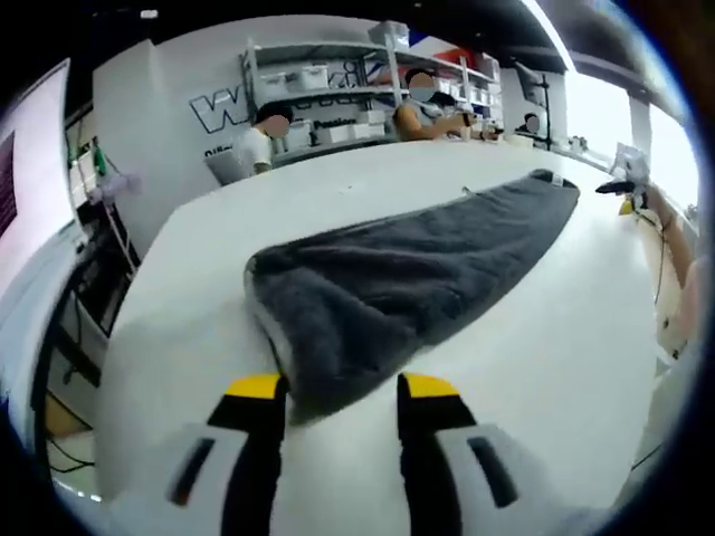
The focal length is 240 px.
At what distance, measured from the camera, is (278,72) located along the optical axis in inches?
71.25

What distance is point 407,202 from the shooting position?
0.366 m

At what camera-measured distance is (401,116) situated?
1.376m

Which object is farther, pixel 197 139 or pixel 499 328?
pixel 197 139

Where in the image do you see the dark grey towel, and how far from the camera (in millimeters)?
(415, 273), 166 millimeters

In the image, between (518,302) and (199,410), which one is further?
(518,302)

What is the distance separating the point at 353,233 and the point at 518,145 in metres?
1.597

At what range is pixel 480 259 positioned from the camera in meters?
0.180

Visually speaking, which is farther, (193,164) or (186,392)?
(193,164)

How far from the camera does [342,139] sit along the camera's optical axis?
83.47 inches

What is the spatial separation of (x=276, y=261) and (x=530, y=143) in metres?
1.726

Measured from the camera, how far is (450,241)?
0.221 m

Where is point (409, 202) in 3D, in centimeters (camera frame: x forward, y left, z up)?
(36.5, -9.8, 10.5)

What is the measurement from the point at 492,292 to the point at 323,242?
15.9 cm

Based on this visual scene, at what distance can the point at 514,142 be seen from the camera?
3.642ft

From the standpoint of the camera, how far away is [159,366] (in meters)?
0.153

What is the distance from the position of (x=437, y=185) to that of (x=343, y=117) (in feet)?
8.982

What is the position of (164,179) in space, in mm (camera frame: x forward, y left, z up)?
(1715, 1885, 898)
